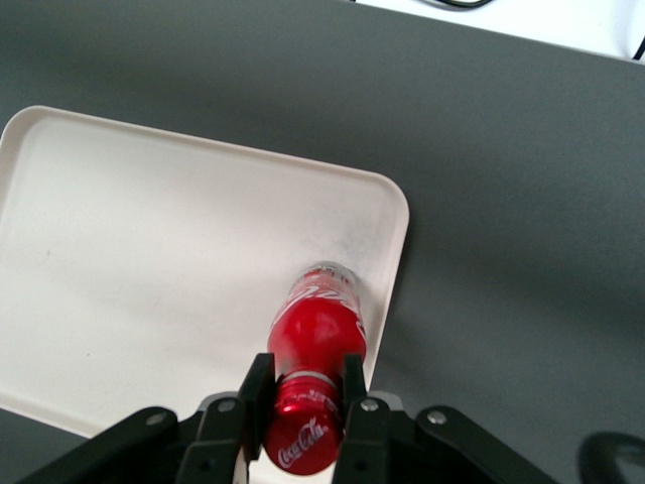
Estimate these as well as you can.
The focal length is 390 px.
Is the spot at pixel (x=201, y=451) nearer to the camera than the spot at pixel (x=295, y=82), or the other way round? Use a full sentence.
For the spot at pixel (x=295, y=82) versus the spot at pixel (x=201, y=451), closer to the camera is the spot at pixel (x=201, y=451).
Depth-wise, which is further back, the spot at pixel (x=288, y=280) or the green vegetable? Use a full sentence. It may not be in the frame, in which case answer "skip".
skip
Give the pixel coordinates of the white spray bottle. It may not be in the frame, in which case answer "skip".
skip
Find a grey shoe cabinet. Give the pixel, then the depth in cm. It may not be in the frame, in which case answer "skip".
skip
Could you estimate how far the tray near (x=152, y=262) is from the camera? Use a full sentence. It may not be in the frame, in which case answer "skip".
The scene depth at the tray near (x=152, y=262) is 33.8 cm.
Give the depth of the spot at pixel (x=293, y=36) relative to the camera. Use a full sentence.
From the lens, the spot at pixel (x=293, y=36) is about 34.1 cm away.
